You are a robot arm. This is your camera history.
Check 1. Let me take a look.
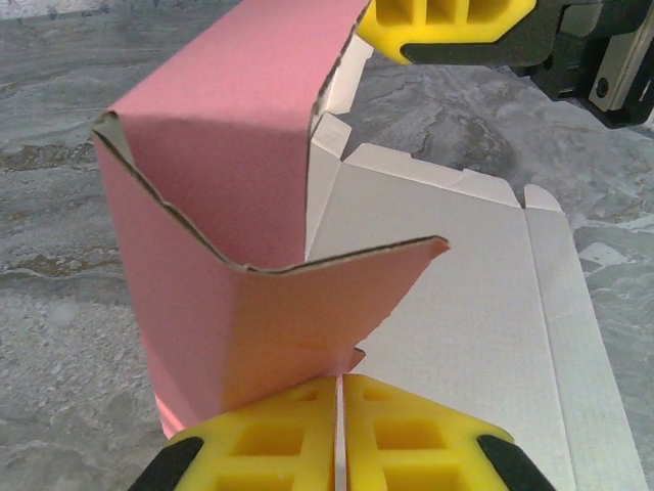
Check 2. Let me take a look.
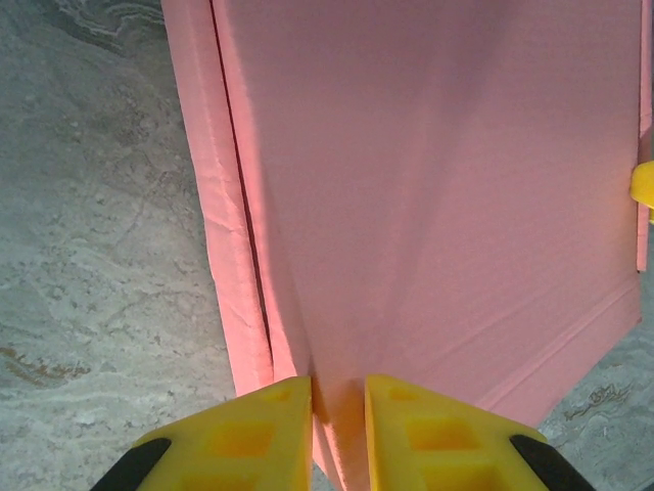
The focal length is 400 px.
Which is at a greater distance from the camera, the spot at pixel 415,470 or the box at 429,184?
The box at 429,184
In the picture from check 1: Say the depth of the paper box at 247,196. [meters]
0.053 metres
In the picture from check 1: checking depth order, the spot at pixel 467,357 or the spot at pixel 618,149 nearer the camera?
The spot at pixel 467,357
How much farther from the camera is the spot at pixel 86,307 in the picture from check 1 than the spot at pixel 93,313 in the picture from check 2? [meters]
0.067 metres
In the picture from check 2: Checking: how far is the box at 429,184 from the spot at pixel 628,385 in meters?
0.252 metres
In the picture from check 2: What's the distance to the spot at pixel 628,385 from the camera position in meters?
0.265 metres
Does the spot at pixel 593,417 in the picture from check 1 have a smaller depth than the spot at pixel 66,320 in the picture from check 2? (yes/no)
No
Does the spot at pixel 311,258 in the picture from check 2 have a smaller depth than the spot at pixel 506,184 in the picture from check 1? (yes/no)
Yes
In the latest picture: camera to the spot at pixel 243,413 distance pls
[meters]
0.071 metres
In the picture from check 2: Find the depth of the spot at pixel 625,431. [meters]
0.270 metres
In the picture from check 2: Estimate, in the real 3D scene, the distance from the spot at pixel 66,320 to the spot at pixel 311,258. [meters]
0.071 metres
